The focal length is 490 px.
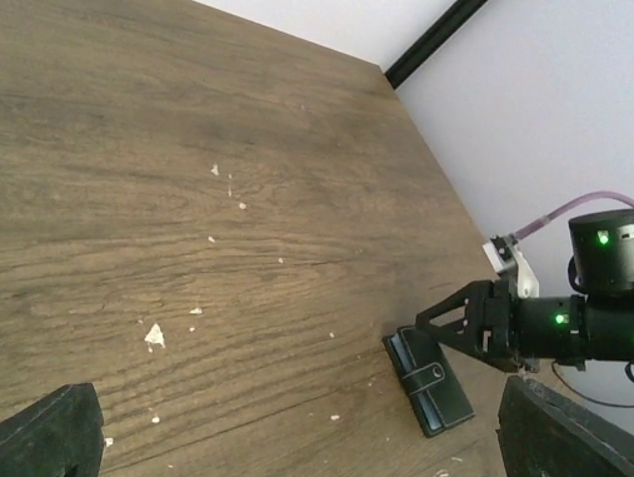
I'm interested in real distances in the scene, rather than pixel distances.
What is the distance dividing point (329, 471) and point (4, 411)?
234 mm

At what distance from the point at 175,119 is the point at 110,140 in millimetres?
86

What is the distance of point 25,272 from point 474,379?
481 millimetres

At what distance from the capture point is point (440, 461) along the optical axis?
46.9 cm

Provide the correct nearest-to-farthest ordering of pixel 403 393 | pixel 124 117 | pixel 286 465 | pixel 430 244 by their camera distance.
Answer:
pixel 286 465 → pixel 124 117 → pixel 403 393 → pixel 430 244

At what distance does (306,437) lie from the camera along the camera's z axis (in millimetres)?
386

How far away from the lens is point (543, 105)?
79.4cm

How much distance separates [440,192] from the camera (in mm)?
804

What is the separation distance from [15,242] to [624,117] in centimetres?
78.3

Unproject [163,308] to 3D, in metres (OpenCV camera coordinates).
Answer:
(-0.116, 0.052, 0.364)

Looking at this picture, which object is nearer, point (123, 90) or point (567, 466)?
point (567, 466)

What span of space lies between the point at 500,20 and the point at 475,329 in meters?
0.624

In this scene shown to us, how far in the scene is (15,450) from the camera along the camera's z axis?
0.066m

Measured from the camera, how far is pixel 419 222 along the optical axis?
701mm

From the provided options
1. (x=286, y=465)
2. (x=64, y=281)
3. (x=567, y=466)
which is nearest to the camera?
(x=567, y=466)

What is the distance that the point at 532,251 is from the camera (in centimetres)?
81.3

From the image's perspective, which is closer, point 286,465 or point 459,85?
point 286,465

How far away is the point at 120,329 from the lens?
0.333 metres

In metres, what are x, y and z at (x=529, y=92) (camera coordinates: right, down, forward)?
(0.348, -0.240, 0.809)

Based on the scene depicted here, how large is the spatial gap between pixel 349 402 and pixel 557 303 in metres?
0.200

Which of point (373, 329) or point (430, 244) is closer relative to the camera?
point (373, 329)

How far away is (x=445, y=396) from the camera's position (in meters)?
0.489

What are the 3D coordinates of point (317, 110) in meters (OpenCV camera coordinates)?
(-0.001, -0.179, 0.686)
